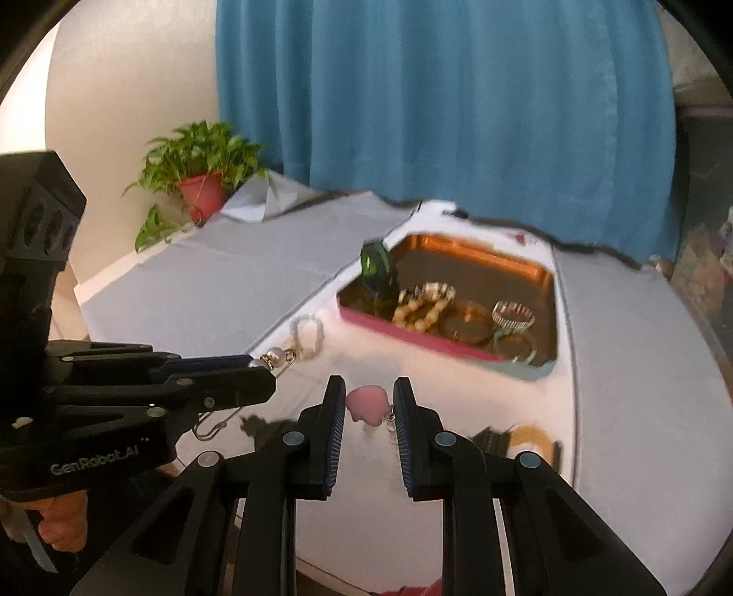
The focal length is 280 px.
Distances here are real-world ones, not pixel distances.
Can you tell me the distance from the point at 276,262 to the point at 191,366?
350 mm

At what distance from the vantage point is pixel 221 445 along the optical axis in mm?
185

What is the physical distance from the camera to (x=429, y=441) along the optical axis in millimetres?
79

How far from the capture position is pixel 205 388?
0.333 ft

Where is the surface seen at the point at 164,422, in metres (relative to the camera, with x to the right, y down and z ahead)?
(-0.065, 0.036, 0.068)

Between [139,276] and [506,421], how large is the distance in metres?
0.674

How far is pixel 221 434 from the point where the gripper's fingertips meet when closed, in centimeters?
15.3

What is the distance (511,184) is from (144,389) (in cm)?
62.3

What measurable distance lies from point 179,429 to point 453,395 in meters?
0.206

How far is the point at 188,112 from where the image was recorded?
0.598 metres

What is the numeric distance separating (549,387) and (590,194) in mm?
415

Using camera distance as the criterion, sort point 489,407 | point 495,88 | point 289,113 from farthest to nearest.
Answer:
point 289,113, point 495,88, point 489,407

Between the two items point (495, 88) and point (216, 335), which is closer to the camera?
point (216, 335)

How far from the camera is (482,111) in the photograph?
416 mm

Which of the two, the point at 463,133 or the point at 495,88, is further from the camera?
the point at 463,133

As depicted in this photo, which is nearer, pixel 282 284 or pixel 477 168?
pixel 282 284

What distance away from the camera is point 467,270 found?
0.408 m

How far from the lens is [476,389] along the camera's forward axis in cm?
22.8

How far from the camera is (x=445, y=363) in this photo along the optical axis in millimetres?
255

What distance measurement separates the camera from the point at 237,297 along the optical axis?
36.3cm

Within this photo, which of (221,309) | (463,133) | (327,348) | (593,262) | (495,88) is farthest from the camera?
(463,133)

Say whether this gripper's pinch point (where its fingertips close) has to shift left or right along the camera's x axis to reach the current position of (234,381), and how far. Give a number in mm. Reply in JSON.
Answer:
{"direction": "left", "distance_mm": 62}

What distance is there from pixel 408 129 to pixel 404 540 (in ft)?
2.252

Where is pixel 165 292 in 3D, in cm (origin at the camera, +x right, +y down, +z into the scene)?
(-34.2, -3.0, 38.9)

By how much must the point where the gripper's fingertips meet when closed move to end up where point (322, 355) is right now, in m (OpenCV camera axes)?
(-0.045, 0.007, 0.142)

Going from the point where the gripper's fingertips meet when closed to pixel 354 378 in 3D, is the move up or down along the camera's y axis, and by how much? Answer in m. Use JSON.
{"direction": "down", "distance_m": 0.024}

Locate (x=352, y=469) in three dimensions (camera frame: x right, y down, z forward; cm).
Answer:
(-1.0, 11.1, 17.5)
